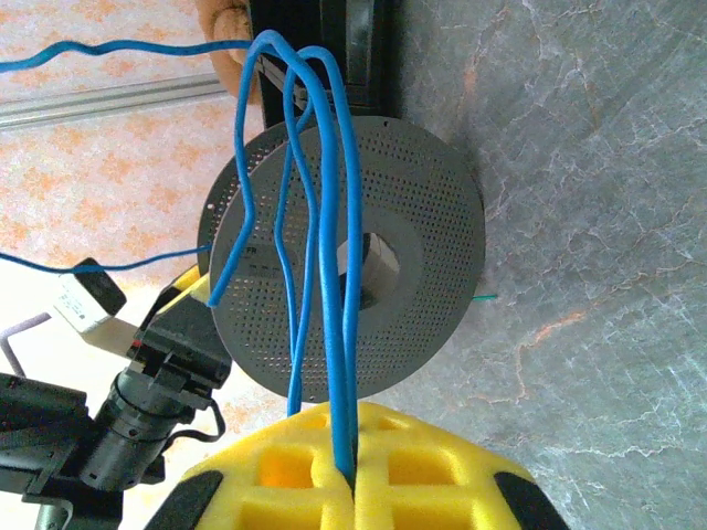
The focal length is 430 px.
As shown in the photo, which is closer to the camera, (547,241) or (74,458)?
(547,241)

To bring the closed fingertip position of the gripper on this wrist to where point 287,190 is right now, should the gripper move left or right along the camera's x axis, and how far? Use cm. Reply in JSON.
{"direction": "left", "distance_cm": 3.9}

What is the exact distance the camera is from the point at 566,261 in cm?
26.0

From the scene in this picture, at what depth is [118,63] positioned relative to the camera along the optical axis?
0.706 meters

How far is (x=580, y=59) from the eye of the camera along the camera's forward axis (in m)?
0.213

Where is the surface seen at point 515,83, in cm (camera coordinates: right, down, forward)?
(9.3, -10.6, 25.5)

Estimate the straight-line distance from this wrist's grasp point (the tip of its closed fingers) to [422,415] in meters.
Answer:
0.482

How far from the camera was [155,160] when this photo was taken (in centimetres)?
80.1

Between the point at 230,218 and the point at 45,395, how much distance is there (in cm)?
20.3

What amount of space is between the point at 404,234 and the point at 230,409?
2.095 ft

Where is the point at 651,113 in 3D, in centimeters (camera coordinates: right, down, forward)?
(13.1, -6.6, 19.1)

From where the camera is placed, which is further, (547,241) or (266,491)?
(547,241)

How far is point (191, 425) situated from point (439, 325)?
617mm

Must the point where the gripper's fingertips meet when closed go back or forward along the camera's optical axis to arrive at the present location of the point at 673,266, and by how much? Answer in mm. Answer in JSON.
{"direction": "forward", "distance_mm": 109}

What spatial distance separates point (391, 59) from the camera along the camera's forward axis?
14.35 inches

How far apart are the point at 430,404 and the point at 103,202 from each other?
0.657 m

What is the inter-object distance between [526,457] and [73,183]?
81.1 centimetres

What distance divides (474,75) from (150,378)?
0.301 meters

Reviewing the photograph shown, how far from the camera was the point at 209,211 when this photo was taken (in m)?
0.292

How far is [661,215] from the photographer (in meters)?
0.200

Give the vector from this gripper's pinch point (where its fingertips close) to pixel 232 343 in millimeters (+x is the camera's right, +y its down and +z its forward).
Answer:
(-77, 15, 171)

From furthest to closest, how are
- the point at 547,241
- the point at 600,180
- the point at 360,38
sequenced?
the point at 360,38
the point at 547,241
the point at 600,180

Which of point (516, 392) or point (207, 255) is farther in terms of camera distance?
point (516, 392)

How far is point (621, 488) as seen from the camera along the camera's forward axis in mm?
274

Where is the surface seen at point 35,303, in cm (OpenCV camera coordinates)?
(-53.8, 7.0, 71.4)

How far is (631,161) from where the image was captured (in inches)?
8.10

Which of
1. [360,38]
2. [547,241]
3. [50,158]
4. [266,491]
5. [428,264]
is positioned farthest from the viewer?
[50,158]
